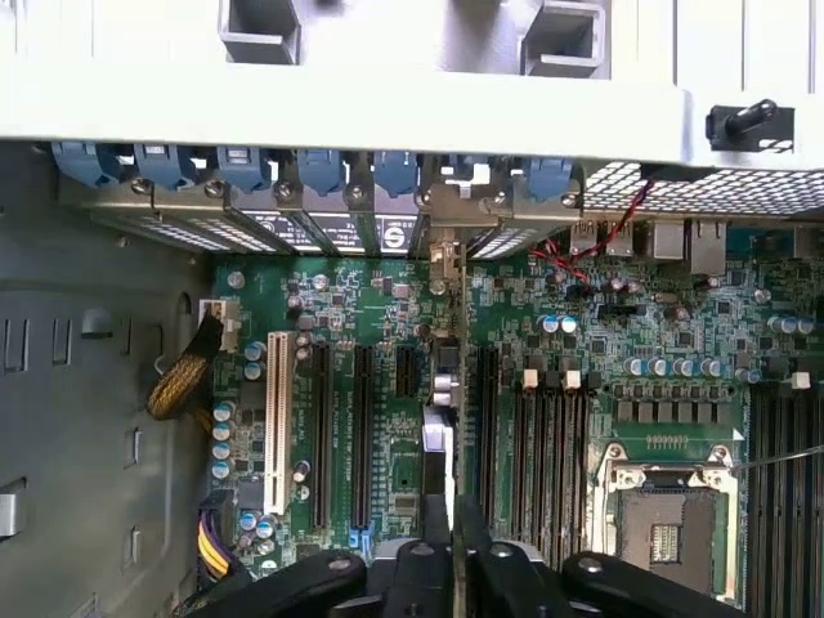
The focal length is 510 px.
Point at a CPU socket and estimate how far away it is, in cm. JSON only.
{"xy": [663, 528], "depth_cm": 25.7}
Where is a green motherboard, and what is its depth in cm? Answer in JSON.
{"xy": [388, 290], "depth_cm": 25.4}
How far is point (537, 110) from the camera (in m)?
0.104
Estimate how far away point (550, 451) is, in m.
0.255
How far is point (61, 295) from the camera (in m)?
0.145
